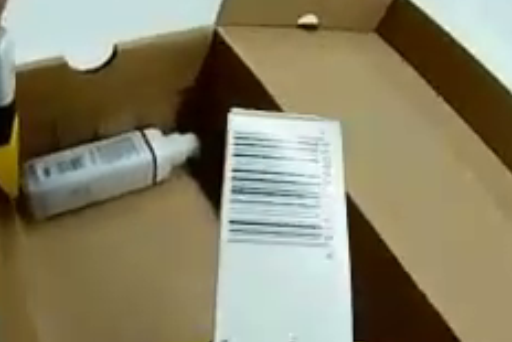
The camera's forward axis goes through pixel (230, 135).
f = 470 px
From the gripper camera's point of view, where exactly is the white bottle? Please answer with x, y, z in centimetres using the axes x right, y down, z forward.
(-9.2, 1.8, 25.5)
